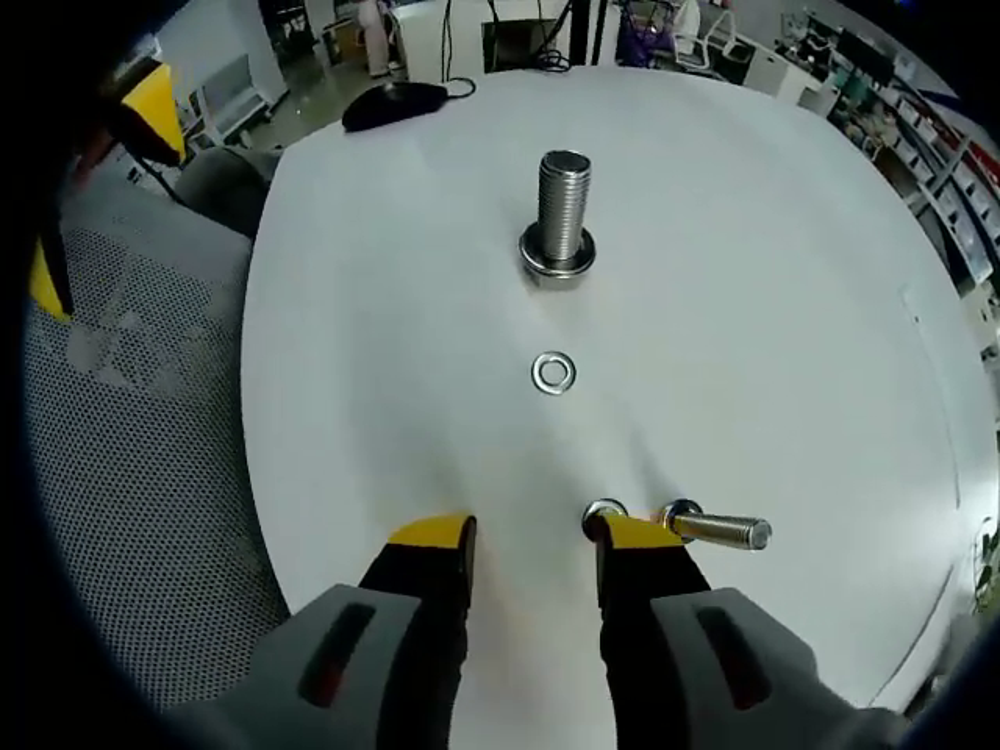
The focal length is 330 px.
If a depth image from this camera shows near things brighter, would the small washer @ (553, 375) appear brighter than the small bolt @ (713, 528)?
No
If you covered the half of the photo that does show the small bolt @ (713, 528), which half would stay visible, right or left?
Left
If a robot misplaced the small bolt @ (713, 528) onto the small washer @ (553, 375)'s location, which direction in the image fixes it, left or right?
Right
